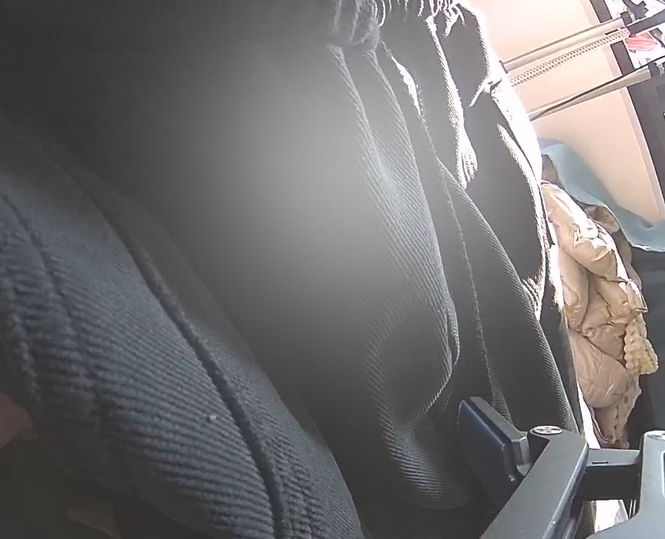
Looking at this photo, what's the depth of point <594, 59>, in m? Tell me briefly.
The camera is 1.41m from point <594, 59>.
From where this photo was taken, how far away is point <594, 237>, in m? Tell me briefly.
That's 1.16m.
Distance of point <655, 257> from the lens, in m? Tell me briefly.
1.48m from the camera.
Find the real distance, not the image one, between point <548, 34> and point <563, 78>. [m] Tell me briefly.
Somewhere around 0.16m.
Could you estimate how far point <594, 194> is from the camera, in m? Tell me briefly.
The depth is 1.45m.
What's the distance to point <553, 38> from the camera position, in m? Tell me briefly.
Close to 1.40m.
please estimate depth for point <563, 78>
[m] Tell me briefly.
1.49m, roughly.
